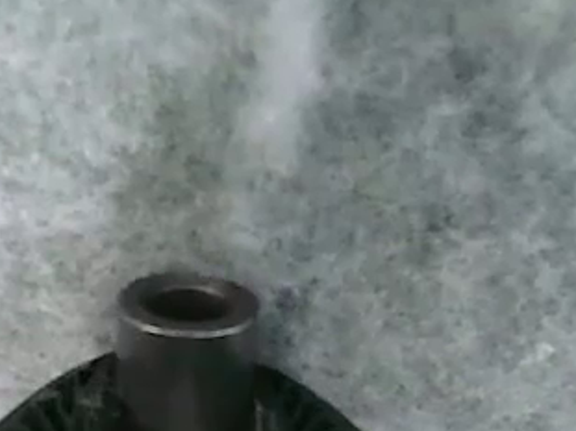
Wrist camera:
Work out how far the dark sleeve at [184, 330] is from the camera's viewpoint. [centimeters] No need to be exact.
10cm

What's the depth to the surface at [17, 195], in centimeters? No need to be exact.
11cm

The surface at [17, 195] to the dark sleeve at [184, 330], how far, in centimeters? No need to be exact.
3cm

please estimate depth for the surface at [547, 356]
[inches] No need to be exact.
5in

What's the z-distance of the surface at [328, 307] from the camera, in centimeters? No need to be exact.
12cm

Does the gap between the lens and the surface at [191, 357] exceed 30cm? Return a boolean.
false

